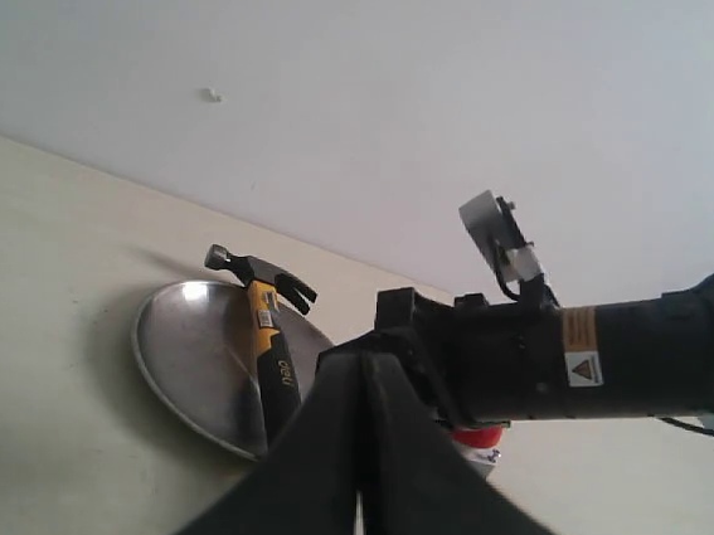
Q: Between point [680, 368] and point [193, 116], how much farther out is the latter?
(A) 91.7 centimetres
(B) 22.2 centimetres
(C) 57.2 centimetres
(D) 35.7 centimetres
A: D
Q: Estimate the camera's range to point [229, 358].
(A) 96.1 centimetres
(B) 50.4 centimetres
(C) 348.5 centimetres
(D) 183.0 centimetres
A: B
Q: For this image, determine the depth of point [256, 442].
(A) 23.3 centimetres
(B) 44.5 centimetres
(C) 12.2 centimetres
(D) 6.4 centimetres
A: B
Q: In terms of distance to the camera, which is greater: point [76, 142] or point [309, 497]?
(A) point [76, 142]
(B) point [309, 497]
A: A
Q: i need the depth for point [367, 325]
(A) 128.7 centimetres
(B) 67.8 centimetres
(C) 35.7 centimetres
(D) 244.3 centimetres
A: B
